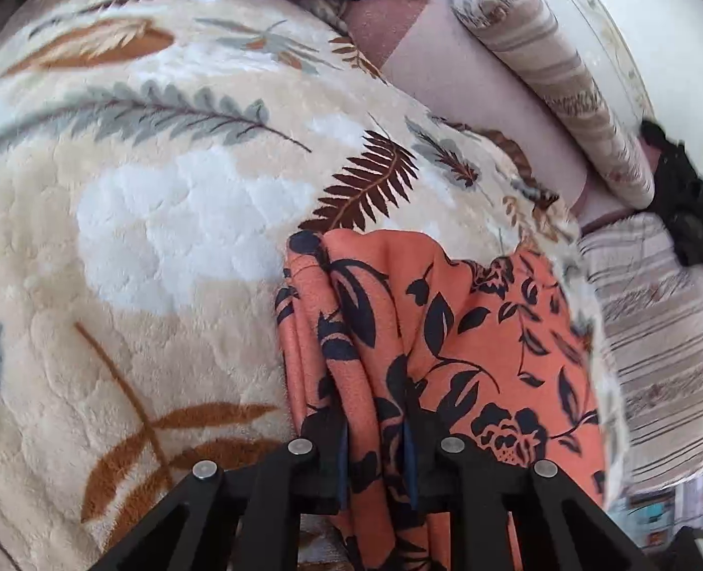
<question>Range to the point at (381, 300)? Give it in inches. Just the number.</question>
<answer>4.2</answer>
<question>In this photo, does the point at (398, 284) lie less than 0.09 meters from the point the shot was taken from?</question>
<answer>no</answer>
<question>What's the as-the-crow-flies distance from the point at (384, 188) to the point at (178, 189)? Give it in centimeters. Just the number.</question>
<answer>15.2</answer>
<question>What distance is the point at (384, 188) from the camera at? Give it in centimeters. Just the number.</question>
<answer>23.1</answer>
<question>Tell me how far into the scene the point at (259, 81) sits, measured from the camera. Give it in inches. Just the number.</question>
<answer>7.8</answer>
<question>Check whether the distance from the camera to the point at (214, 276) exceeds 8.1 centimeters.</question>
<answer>yes</answer>
